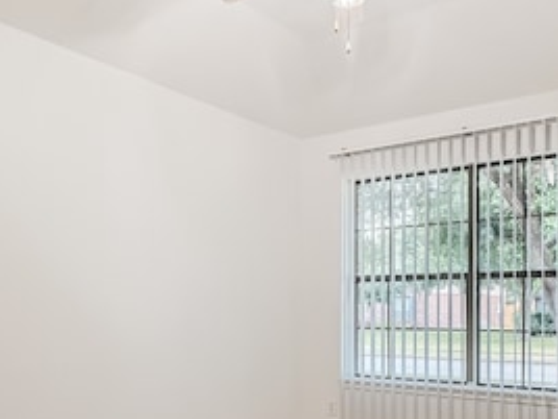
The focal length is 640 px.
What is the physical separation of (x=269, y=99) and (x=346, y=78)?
1.73ft

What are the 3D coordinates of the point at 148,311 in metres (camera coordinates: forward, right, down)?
(3.65, -0.77, 0.60)

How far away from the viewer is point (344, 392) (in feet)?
15.5

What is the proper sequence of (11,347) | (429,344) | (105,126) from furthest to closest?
(429,344) → (105,126) → (11,347)

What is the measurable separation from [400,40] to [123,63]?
5.07 feet

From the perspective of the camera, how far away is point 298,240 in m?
5.12

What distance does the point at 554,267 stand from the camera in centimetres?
401

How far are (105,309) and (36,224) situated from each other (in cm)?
61

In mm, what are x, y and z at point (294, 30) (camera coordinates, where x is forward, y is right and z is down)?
(3700, 67, -964)

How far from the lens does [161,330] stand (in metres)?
3.72

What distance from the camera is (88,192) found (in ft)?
11.0

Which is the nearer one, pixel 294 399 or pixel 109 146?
pixel 109 146

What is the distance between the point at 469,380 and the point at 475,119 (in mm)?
1712

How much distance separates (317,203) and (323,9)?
73.9 inches

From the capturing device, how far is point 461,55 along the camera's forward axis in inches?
152

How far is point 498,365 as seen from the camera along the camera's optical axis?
417 cm

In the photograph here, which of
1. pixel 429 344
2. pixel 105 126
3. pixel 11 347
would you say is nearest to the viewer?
pixel 11 347

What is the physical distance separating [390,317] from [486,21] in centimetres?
205

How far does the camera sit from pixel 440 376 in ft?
14.3

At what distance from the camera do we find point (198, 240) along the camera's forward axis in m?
4.12

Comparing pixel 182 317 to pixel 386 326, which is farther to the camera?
pixel 386 326

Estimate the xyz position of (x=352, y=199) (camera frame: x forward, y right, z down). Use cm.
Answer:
(493, 53, -6)

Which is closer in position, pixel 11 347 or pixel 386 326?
pixel 11 347
